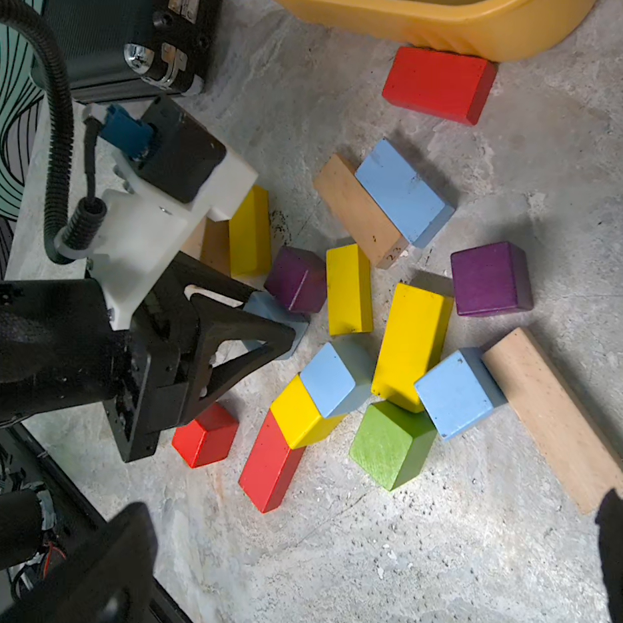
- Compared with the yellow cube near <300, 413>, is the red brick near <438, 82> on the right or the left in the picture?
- right
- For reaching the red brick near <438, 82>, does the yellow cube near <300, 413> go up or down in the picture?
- up
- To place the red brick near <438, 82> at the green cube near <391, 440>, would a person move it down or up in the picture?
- down
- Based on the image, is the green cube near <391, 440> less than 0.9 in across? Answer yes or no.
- no
